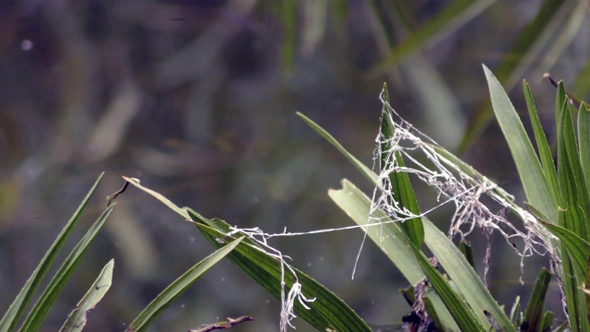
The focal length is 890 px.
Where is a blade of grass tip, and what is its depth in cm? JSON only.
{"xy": [399, 176], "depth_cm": 57.3}
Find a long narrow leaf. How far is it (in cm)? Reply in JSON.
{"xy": [522, 150], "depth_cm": 60.8}
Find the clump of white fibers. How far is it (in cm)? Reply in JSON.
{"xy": [453, 192], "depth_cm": 55.3}
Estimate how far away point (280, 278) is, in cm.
54.5
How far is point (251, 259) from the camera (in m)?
0.540
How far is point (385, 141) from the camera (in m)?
0.553
